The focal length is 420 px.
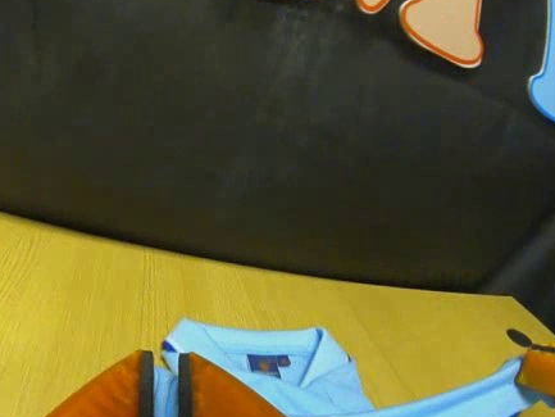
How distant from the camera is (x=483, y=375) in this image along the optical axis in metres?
0.39

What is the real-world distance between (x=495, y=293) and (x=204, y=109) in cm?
57.5

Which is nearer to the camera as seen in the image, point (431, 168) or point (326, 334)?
point (326, 334)

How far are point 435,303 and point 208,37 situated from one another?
0.46 meters

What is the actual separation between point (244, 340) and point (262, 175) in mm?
180

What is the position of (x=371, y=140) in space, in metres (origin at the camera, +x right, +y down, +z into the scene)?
(0.100, -0.078, 0.418)

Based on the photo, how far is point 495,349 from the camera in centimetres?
45.0

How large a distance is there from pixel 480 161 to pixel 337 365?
1.082ft

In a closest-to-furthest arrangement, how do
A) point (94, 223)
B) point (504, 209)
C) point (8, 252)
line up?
point (8, 252) → point (94, 223) → point (504, 209)

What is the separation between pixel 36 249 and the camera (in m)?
0.33

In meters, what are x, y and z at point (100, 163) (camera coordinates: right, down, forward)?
(-0.164, -0.047, 0.354)

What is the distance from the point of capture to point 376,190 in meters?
0.45

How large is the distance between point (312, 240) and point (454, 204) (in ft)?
0.65

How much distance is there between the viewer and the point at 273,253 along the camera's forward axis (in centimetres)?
46.2

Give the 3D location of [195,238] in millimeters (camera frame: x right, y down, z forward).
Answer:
(-86, 36, 425)

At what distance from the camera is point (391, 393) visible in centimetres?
32.4

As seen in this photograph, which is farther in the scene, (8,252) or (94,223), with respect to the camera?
(94,223)

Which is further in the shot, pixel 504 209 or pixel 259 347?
pixel 504 209

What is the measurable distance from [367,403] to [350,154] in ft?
0.88

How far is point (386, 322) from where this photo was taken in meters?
0.44

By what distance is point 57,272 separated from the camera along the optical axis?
1.043 ft

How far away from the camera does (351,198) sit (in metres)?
0.45

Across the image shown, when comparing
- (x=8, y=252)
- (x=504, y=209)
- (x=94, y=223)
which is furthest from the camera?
(x=504, y=209)
